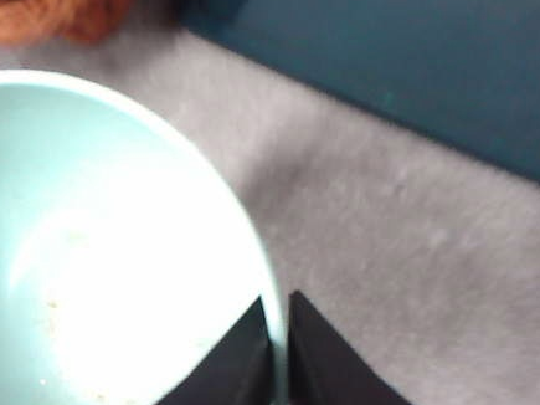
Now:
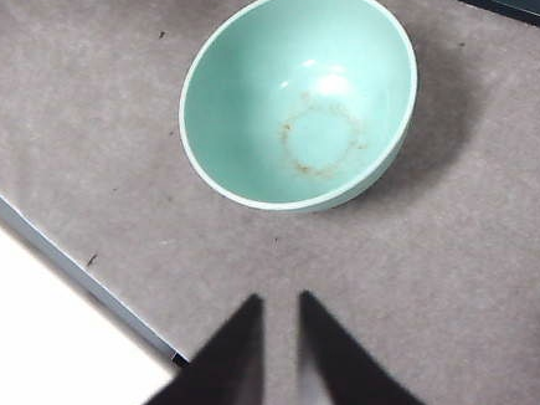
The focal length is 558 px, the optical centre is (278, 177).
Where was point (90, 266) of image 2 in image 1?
out of view
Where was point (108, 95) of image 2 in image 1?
out of view
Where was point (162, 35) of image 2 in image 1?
hidden
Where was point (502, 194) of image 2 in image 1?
out of view
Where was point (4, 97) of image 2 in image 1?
out of view
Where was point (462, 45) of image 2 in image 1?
[400, 189]
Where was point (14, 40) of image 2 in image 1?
out of view
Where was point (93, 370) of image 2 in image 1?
out of view
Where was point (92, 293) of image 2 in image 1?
out of view
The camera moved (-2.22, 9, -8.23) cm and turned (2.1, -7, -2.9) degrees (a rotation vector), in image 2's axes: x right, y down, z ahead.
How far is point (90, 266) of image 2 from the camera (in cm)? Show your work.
In image 1: out of view, so can't triangulate
Estimated depth ~ 34.0 cm
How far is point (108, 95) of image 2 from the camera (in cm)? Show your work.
In image 1: out of view, so can't triangulate
Estimated depth ~ 38.3 cm
